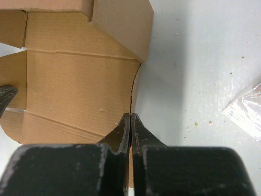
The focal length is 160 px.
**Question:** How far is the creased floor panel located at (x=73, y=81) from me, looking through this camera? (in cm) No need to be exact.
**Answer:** 20

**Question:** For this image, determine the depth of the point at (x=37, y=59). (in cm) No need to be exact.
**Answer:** 22

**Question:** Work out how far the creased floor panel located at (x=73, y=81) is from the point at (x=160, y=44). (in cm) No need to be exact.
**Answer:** 12

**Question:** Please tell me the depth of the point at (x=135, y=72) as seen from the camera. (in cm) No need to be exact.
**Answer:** 17

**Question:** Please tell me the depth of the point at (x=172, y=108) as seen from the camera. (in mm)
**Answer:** 162

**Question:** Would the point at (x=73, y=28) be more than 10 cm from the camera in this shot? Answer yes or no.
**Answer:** Yes.

